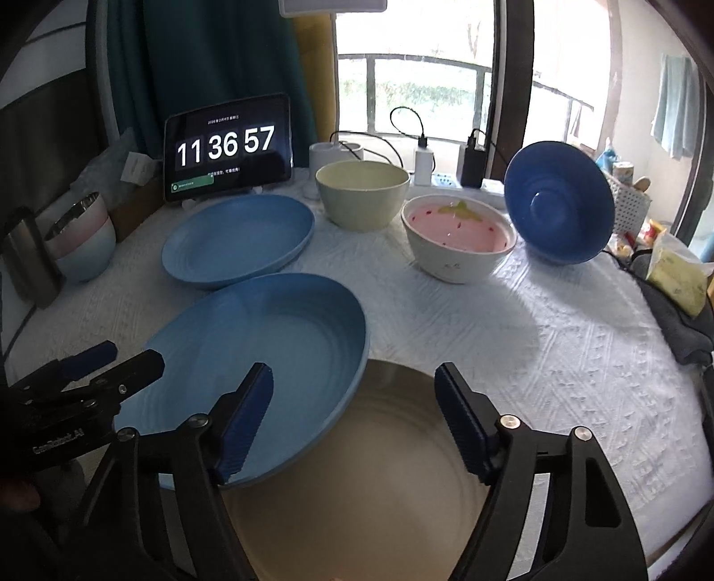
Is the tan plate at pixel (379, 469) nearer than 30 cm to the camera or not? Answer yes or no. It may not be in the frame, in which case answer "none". Yes.
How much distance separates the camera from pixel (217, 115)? 37.6 cm.
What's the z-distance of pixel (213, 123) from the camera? 38.0 cm.
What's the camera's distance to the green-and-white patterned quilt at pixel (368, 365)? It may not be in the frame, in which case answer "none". none
